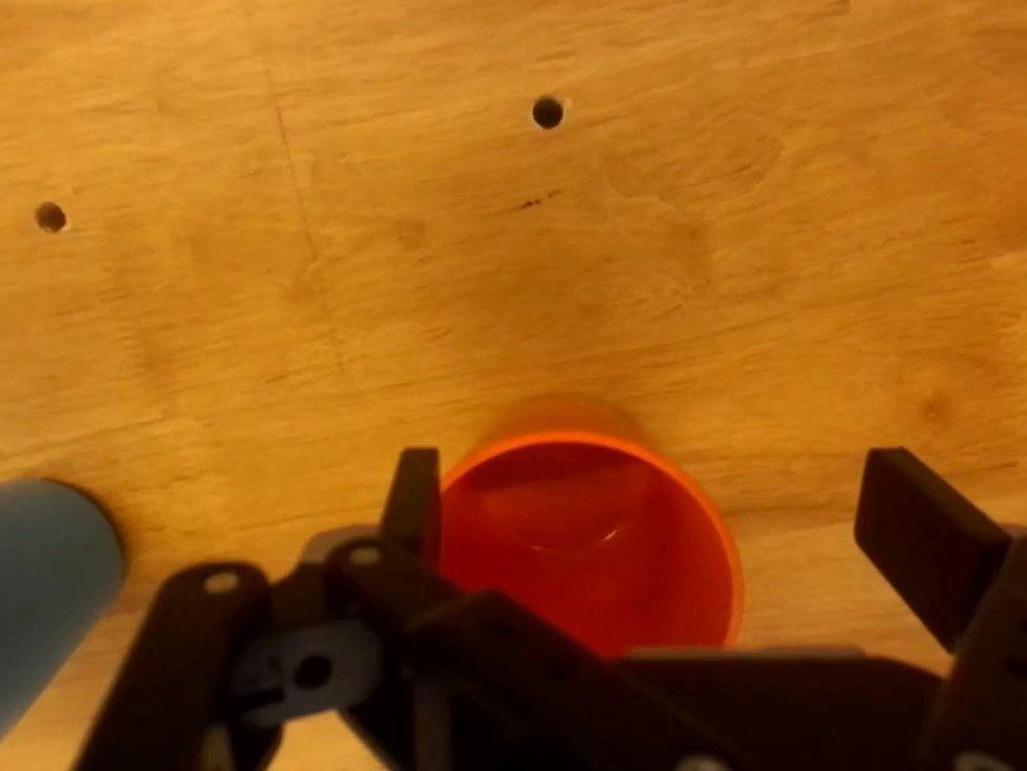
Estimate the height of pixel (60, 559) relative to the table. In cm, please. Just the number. 3.4
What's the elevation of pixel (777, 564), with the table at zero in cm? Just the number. 0.0
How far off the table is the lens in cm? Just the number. 24.7
